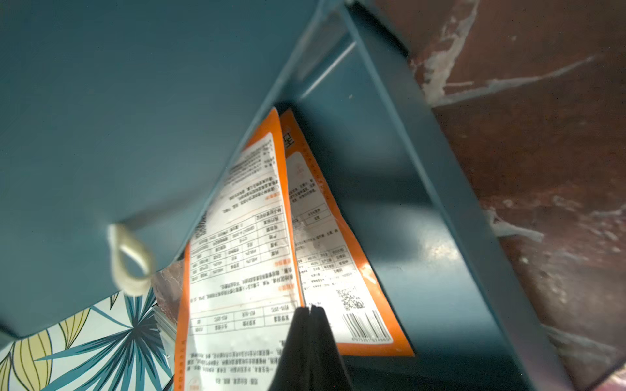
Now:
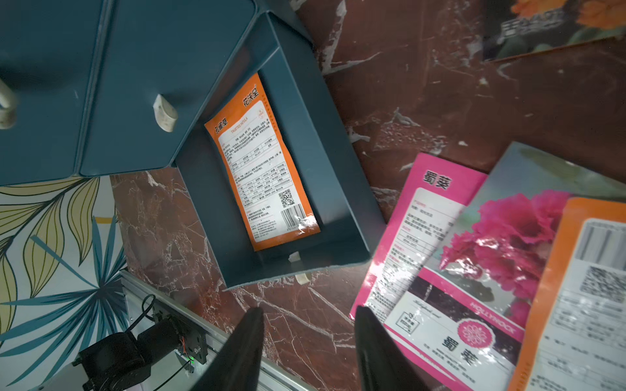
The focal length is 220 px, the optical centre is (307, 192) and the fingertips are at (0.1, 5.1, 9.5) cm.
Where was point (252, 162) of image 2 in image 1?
[287, 236]
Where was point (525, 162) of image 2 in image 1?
out of view
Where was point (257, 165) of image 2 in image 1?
[297, 242]
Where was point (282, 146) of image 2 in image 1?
[340, 221]
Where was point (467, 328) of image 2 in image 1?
out of view
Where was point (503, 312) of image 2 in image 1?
out of view
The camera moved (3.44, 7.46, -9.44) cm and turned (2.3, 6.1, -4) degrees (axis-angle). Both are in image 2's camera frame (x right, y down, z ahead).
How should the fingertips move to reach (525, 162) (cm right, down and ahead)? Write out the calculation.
In image 1: out of view, so can't triangulate
Depth ≈ 14.2 cm
Right of the camera = (x - centre x) · depth / focal length = (525 - 307) · 14.2 / 220 = 14.1 cm
Down from the camera = (y - centre y) · depth / focal length = (162 - 192) · 14.2 / 220 = -1.9 cm
Offset = (right, down, depth) - fingertips = (14.1, -1.9, 14.2) - (0.1, 5.1, 9.5) = (14.0, -7.0, 4.7) cm
Between the fingers? no
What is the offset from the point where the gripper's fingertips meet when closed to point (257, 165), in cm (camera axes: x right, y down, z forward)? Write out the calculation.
In image 1: (297, 242)
Lens distortion: small
Without the rotation = (297, 242) rotated by (-2.3, -6.1, 4) degrees = (269, 250)
Disparity in y = 250 - 165 = 85 px
Pixels from centre = 250 - 192 = 58 px
Depth = (focal length · move down - pixels from centre · move ahead) / disparity = (220 · 7.46 - 58 · (-9.44)) / 85 = (1641.2 - (-547.52)) / 85 = 2188.72 / 85 = 25.7 cm
Right of the camera ≈ -5.9 cm
Down from the camera ≈ -3.0 cm
Offset = (right, down, depth) - fingertips = (-5.9, -3.0, 25.7) - (0.1, 5.1, 9.5) = (-6.0, -8.1, 16.2) cm
Between the fingers? no
